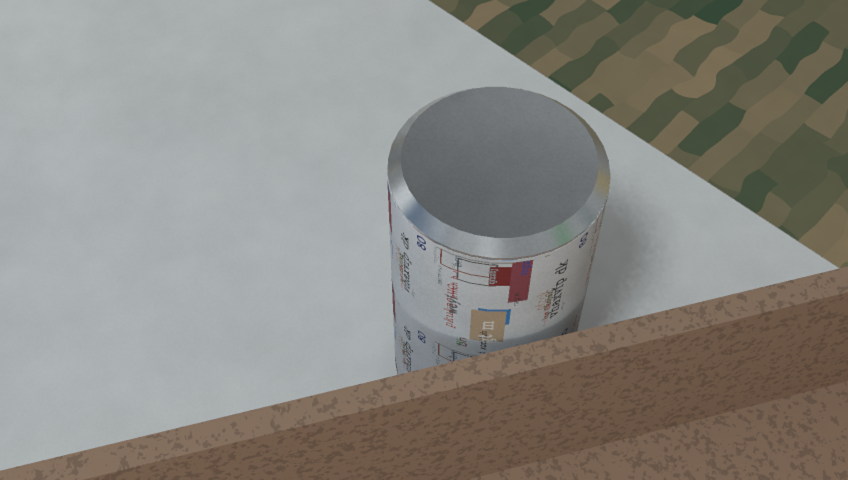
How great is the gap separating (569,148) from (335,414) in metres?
0.105

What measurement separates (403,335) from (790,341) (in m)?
0.131

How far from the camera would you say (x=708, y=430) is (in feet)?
1.281

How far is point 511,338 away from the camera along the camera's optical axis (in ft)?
1.088

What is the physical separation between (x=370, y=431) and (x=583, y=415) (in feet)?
0.258

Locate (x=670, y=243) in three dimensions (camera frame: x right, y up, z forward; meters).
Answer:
(0.103, -0.001, 0.444)

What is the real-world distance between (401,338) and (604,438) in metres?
0.083

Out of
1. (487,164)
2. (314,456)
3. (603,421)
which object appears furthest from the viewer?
(603,421)

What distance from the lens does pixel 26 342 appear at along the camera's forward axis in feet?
1.364

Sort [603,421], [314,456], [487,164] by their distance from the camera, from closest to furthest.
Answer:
[487,164], [314,456], [603,421]

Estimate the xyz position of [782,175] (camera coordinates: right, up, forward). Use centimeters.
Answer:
(47.0, 8.4, 139.1)

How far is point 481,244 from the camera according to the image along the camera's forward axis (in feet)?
0.969

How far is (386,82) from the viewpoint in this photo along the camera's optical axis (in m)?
0.498

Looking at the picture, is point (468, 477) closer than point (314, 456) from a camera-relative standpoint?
No

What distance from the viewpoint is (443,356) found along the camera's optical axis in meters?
0.348

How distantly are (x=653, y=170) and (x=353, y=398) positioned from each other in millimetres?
208

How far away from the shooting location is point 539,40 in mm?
1540

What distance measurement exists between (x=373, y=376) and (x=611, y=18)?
4.120 feet

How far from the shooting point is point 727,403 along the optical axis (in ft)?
1.272

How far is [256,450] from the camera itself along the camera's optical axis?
31.7cm

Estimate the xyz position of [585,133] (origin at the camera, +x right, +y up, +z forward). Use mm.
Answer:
(48, 32, 317)

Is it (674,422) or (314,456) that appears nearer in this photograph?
(314,456)
